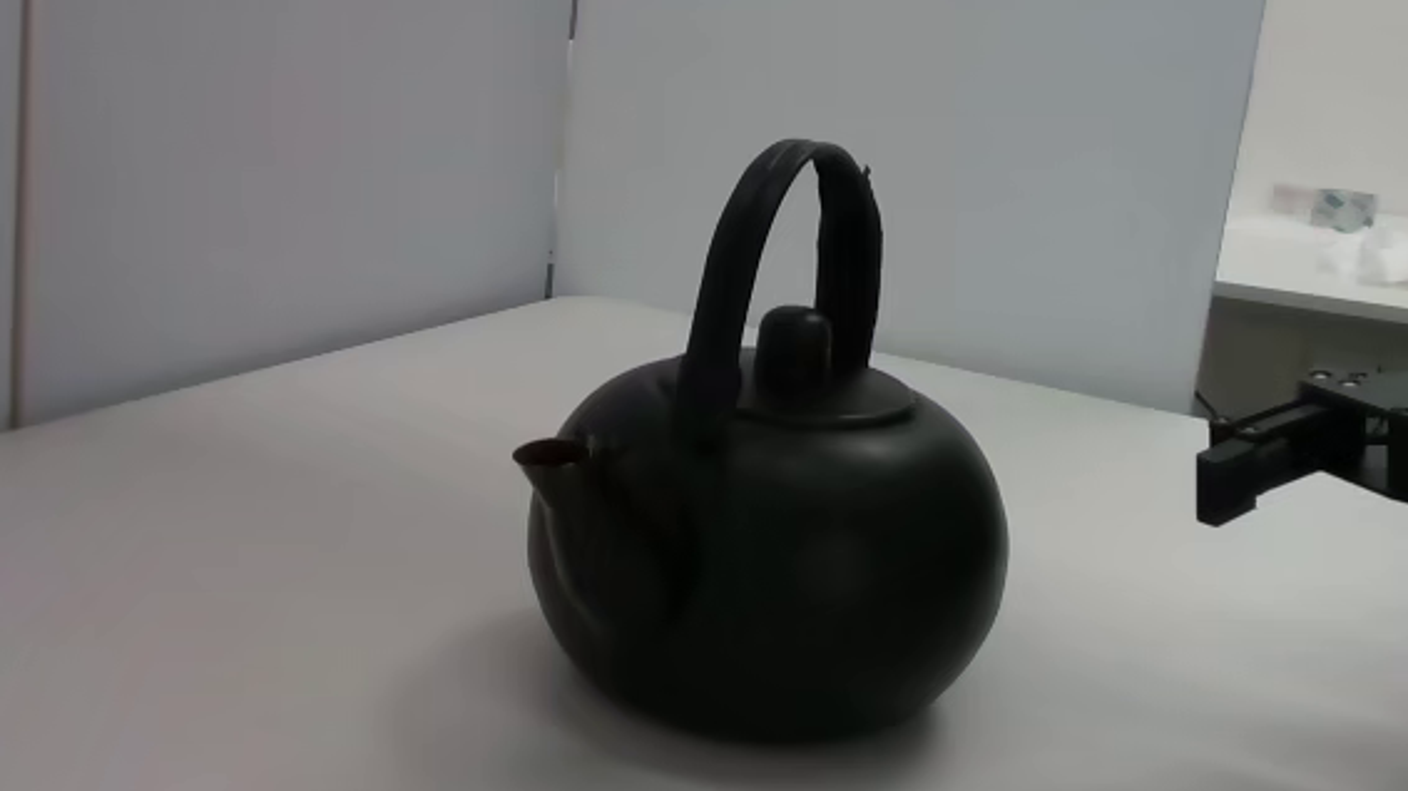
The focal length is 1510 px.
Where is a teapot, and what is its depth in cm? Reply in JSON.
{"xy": [772, 526], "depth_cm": 37.4}
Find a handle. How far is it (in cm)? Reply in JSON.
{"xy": [849, 232], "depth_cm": 45.0}
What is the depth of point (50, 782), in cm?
34.9
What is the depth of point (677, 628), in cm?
37.2
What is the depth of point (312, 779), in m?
0.36
